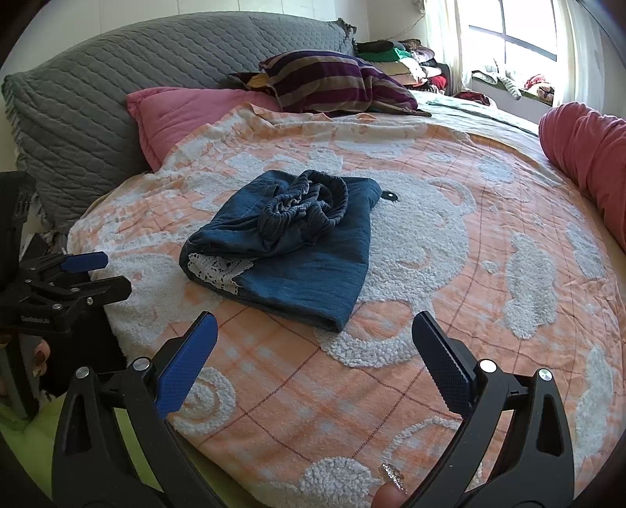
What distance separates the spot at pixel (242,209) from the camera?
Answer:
It's about 0.265 m away.
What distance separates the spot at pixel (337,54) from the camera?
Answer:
It's about 0.646 m away.
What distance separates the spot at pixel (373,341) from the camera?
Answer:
It's about 0.173 m away.
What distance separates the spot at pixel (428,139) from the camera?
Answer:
It's about 0.505 m away.
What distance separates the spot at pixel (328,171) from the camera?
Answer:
It's about 0.422 m away.
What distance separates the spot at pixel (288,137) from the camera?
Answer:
It's about 0.587 m away.
